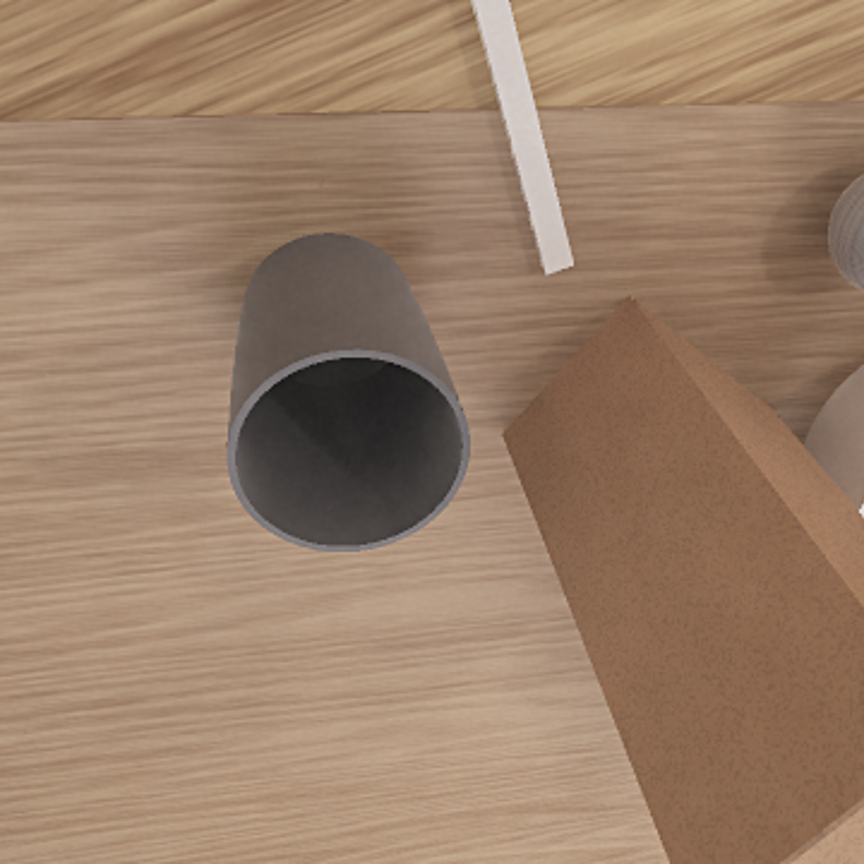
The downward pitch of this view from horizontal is 56°.
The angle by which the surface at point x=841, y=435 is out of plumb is 14°.
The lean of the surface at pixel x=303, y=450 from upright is 2°.
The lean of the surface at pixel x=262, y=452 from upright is 2°.
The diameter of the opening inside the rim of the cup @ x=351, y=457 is 2.1 inches.
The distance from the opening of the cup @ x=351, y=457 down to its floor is 3.0 inches.
